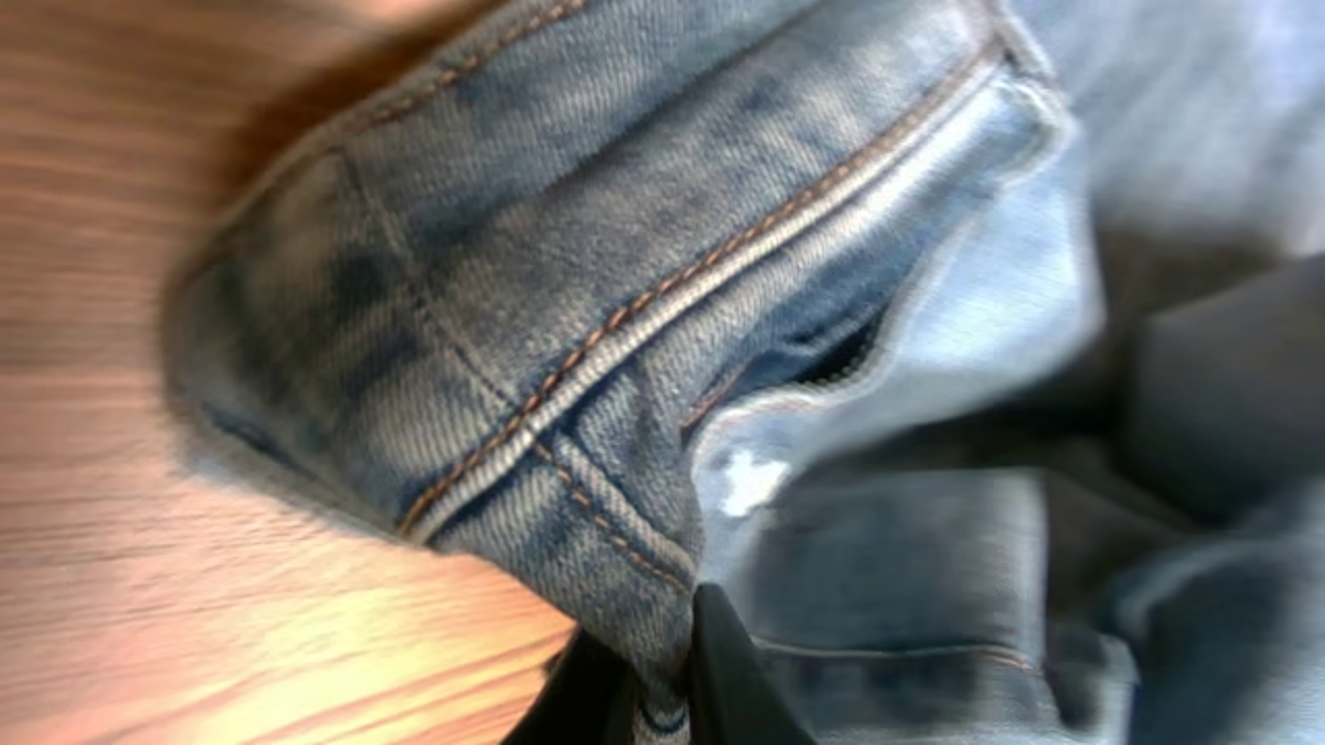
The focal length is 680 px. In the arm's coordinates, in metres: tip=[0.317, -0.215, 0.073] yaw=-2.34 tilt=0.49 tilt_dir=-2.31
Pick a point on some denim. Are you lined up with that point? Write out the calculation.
Denim: at (688, 307)
Spot straight below the gripper: (500, 384)
Error right in the picture ≈ 0.008 m
Error up in the picture ≈ 0.042 m
Picture right, in the arm's axes = (cos(yaw), sin(yaw)) = (cos(-2.34), sin(-2.34)) = (-0.696, -0.718)
Picture up, in the arm's axes = (-sin(yaw), cos(yaw)) = (0.718, -0.696)
Move = error right × picture right + error up × picture up = 0.008 × (-0.696, -0.718) + 0.042 × (0.718, -0.696) = (0.025, -0.035) m
Goal = tip + move = (0.317, -0.215) + (0.025, -0.035) = (0.342, -0.250) m
Distance to move = √(0.025² + (-0.035)²) = 0.043 m
Lined up (within 0.02 m)? 0.043 ≥ 0.02, so no
